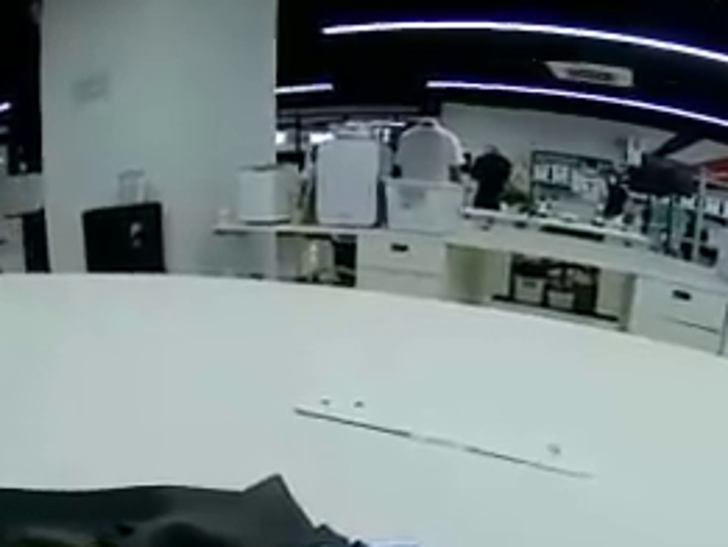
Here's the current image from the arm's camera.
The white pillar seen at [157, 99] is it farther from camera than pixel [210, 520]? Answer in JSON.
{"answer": true}
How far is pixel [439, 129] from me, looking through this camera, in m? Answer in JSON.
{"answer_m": 4.57}
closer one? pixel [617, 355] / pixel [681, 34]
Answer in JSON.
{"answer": "pixel [617, 355]"}
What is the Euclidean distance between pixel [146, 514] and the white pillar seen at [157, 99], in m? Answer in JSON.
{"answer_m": 2.91}
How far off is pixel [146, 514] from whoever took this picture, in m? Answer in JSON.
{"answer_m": 0.34}
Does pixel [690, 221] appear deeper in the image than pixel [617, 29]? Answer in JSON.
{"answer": true}
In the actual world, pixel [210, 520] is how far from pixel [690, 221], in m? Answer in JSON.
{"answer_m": 5.81}
